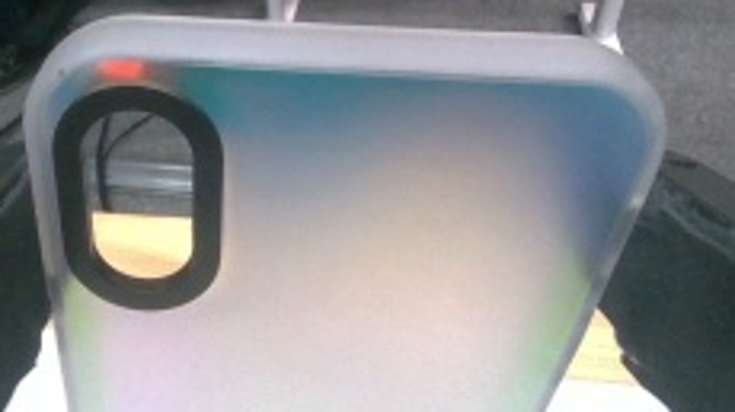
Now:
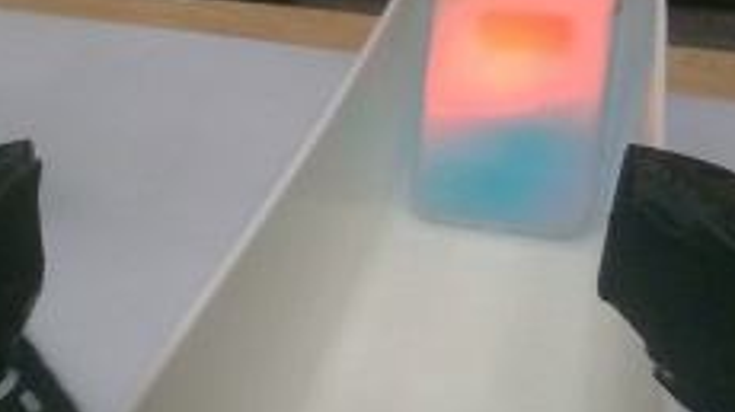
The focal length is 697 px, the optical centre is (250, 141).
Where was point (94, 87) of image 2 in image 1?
out of view
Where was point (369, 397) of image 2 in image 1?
out of view
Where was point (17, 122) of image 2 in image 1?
out of view
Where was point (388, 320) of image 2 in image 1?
out of view
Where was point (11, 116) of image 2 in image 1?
out of view
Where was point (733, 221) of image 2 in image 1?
on the gripper
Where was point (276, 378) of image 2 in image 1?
out of view
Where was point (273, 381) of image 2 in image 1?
out of view
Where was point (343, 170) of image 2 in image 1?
out of view
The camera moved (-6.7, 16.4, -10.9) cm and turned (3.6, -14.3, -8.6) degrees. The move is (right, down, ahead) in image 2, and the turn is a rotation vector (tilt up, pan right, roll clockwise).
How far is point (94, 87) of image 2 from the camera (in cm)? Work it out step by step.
Same point in image 1: out of view, so can't triangulate
Depth ≈ 44.2 cm
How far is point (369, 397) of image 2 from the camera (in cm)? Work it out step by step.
Same point in image 1: out of view, so can't triangulate
Depth ≈ 23.8 cm
